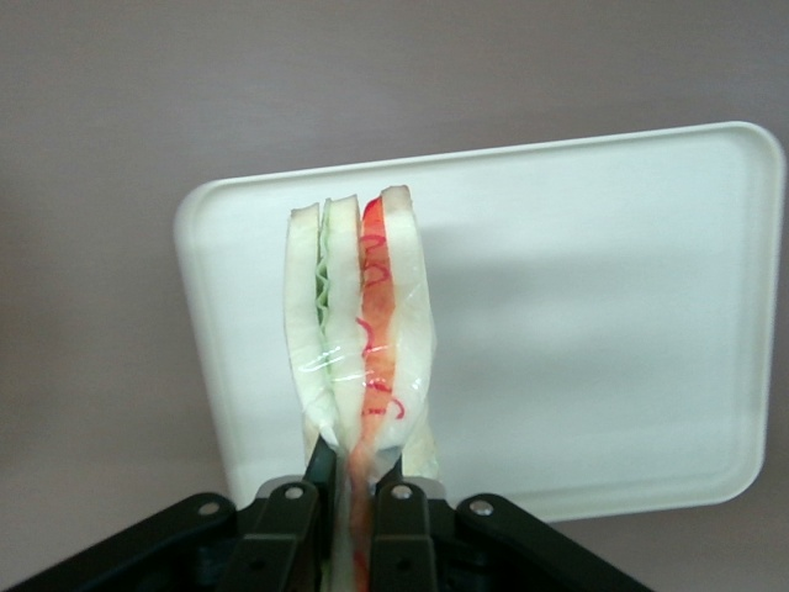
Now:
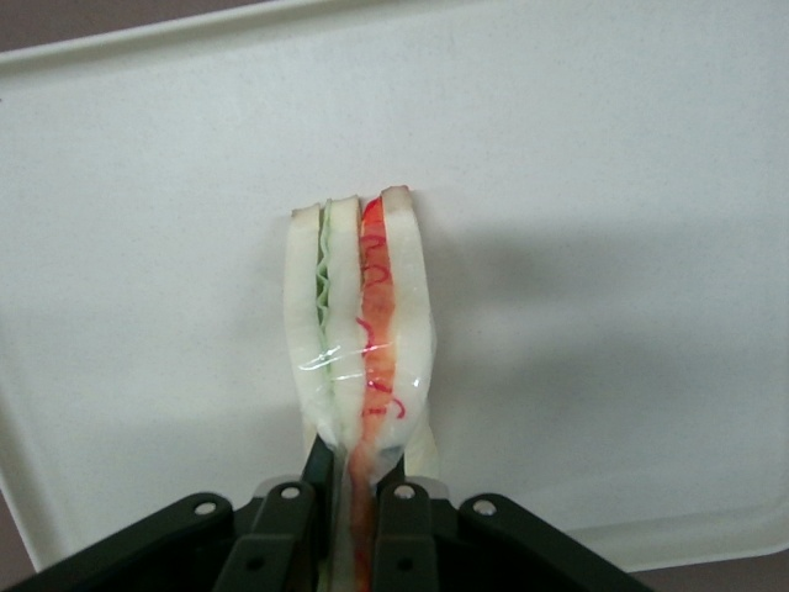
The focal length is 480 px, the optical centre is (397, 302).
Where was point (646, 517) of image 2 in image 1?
[642, 477]
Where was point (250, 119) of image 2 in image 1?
[416, 213]
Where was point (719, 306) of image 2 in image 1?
[692, 341]
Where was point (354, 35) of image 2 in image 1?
[484, 169]
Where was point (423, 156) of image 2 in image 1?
[519, 241]
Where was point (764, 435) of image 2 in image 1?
[718, 425]
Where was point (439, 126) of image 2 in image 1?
[530, 225]
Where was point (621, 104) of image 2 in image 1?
[639, 218]
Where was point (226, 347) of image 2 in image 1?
hidden
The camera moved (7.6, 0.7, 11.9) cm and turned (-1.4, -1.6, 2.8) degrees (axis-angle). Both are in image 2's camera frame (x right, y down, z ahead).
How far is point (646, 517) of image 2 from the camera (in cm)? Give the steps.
Same point in image 1: (642, 477)
Lens distortion: small
With the camera's turn undone = (642, 477) rotated by (1.4, 1.6, -2.8) degrees = (665, 454)
Disparity in y = 454 - 517 = -63 px
Pixels from centre = 454 - 302 = 152 px
Depth = (focal length · move down - pixels from centre · move ahead) / disparity = (480 · 0.7 - 152 · 11.9) / (-63) = (336 - 1808.8) / (-63) = -1472.8 / (-63) = 23.4 cm
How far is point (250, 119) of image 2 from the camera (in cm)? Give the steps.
Same point in image 1: (416, 213)
Lens distortion: small
With the camera's turn undone = (416, 213) rotated by (1.4, 1.6, -2.8) degrees = (425, 200)
Disparity in x = 425 - 250 = 175 px
Pixels from centre = 425 - 397 = 28 px
Depth = (focal length · move right - pixels from centre · move ahead) / disparity = (480 · 7.6 - 28 · 11.9) / 175 = (3648 - 333.2) / 175 = 3314.8 / 175 = 18.9 cm
